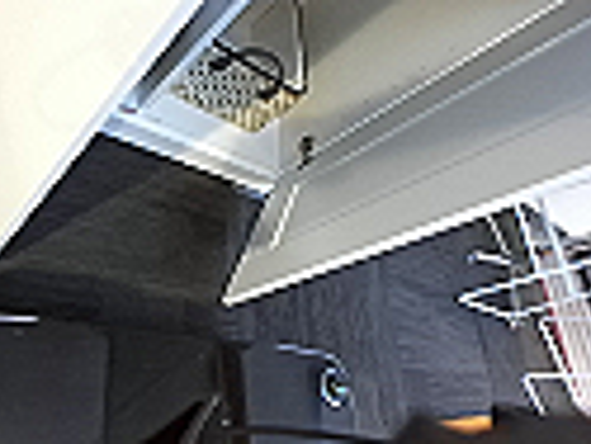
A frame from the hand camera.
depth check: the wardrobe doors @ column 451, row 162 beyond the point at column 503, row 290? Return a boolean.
False
